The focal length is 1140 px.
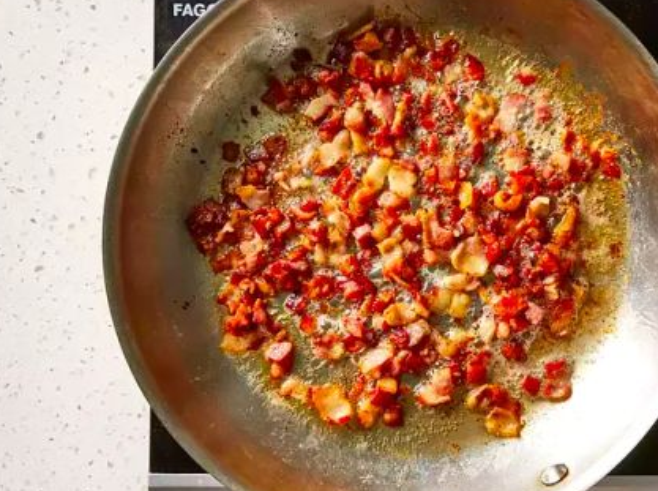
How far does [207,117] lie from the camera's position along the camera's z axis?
2.66 feet

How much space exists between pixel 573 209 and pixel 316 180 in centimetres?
18

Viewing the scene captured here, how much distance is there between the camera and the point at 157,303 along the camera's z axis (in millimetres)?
787

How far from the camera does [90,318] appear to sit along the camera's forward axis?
0.85 meters

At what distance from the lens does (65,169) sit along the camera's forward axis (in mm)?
854

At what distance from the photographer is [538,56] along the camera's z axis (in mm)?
794

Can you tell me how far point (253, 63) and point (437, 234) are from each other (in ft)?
0.58

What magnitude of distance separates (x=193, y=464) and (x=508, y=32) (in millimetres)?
368

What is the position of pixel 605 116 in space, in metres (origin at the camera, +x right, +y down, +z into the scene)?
(0.19, -0.09, 0.78)

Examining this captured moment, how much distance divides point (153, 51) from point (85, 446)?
11.4 inches

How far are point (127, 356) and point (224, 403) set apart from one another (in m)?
0.09

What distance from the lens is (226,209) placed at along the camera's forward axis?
2.64ft

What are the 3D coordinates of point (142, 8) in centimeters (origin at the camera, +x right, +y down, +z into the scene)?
(-14, -17, 86)

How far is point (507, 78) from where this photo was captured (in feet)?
2.62

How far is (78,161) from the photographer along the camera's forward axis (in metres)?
0.85

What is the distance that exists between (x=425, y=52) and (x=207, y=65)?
15 cm

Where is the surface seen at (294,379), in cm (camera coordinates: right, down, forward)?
(-2, 9, 79)

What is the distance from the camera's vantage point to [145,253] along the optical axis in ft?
2.57
